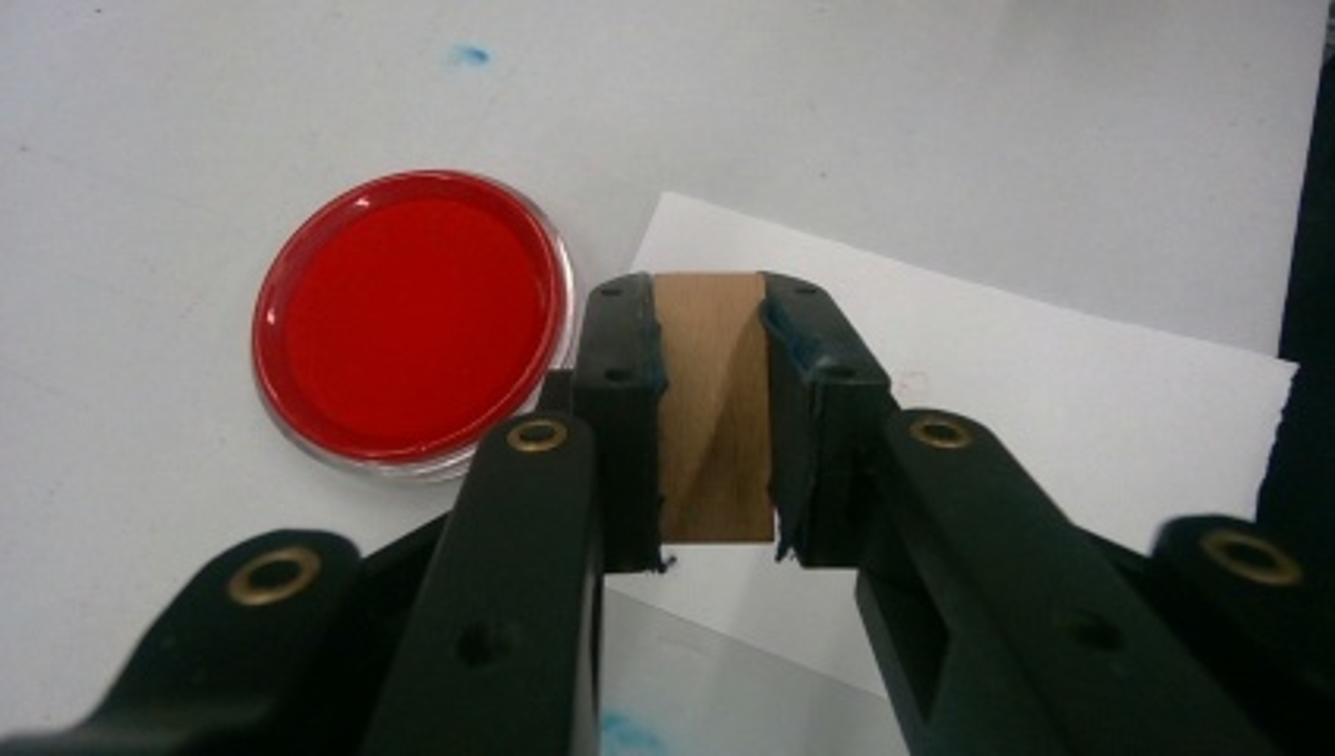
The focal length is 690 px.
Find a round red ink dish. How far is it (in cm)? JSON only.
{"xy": [414, 322], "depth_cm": 16.3}
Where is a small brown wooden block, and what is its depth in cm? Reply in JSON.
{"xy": [713, 414], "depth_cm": 9.8}
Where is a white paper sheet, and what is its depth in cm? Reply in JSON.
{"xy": [1009, 411], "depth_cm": 15.9}
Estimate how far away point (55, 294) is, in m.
0.188
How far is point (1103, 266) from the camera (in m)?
0.169
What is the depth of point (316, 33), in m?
0.212
